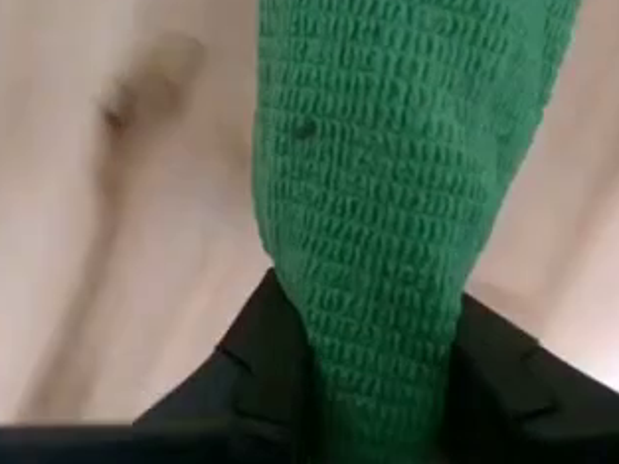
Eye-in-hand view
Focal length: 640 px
| camera-to-spot at pixel (113, 322) distance | 6.2 inches |
| sensor-to-bandage @ (418, 117) distance | 3.0 inches |
| distance between the bandage @ (418, 117) and the spot at pixel (113, 322) | 4.2 inches |
